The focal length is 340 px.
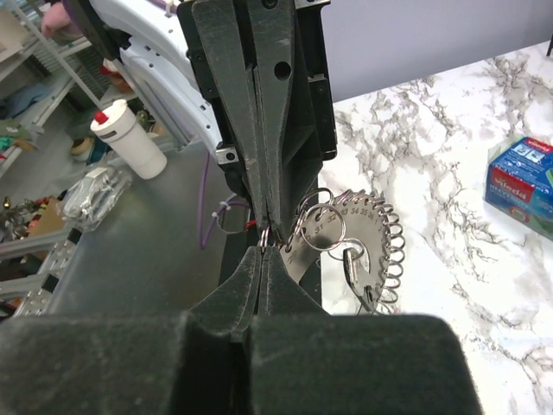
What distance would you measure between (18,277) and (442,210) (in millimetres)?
850

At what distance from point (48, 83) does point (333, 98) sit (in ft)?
8.304

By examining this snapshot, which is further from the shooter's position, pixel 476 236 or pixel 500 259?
pixel 476 236

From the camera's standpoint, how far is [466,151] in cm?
51.8

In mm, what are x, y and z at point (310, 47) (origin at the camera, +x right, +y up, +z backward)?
(17, 87, -182)

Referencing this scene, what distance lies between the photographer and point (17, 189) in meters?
2.138

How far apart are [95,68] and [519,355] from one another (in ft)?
9.333

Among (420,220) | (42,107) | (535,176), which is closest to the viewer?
(535,176)

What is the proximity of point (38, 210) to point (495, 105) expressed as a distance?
2.208m

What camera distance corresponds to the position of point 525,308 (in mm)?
362

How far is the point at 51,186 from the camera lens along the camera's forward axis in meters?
2.383

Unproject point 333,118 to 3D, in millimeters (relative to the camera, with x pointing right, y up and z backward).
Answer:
(32, 53, -199)

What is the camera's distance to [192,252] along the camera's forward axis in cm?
59.6

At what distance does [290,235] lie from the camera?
0.520ft

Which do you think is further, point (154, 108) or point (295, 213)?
point (154, 108)

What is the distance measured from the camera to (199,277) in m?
0.555

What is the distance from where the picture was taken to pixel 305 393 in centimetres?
2.9

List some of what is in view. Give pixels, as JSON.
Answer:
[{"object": "numbered metal disc", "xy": [350, 233]}]
